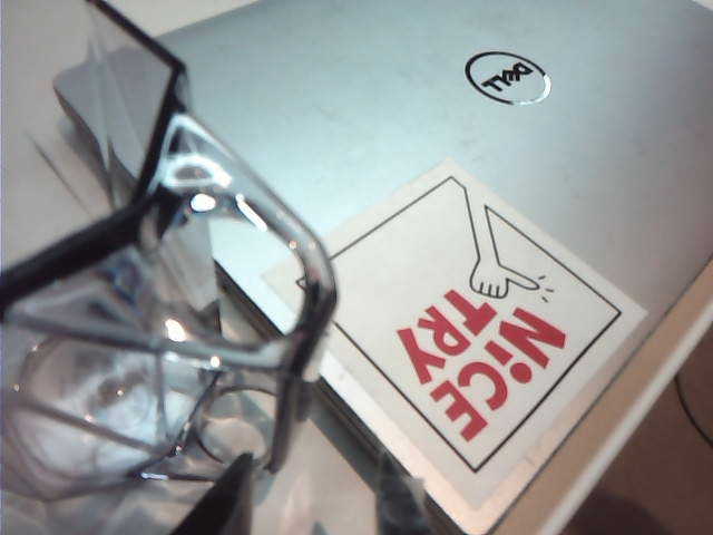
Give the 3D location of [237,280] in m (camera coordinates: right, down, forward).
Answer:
(-0.041, 0.004, 0.162)

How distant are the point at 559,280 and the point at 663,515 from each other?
3.022 ft

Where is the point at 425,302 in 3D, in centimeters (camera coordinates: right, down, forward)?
(1.9, 1.1, 16.2)

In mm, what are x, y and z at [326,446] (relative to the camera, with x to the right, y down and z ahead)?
(-12, 54, 154)

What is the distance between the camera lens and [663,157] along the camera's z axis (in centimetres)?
21.5

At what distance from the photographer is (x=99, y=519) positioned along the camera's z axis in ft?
0.45

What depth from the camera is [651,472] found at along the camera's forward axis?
905 mm

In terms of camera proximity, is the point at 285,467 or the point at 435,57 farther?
the point at 435,57

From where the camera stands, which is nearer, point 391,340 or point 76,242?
point 76,242

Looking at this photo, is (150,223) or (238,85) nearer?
(150,223)

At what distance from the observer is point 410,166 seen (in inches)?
7.74

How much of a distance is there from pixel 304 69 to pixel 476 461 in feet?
0.58

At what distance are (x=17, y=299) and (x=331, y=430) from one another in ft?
0.36

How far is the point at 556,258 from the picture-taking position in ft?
0.58

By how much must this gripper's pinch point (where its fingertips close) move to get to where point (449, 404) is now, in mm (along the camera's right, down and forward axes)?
(33, 0, 49)

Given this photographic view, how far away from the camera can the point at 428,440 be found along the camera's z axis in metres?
0.14

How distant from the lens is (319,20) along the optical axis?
24.8cm

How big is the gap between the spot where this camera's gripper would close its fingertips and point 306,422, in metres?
0.06

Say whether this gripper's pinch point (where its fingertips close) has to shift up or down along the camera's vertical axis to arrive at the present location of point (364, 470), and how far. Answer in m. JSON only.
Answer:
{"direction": "down", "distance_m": 0.022}

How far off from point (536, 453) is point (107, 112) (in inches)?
7.53

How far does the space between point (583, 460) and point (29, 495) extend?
160 millimetres

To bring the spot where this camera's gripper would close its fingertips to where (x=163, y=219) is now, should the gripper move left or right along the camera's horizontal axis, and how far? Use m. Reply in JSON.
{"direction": "left", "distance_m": 0.021}

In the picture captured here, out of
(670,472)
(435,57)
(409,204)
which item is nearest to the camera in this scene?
(409,204)

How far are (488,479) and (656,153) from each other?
6.37 inches

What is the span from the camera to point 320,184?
0.615 ft

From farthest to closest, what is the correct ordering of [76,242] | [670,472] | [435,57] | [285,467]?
1. [670,472]
2. [435,57]
3. [285,467]
4. [76,242]

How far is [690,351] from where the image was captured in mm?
185
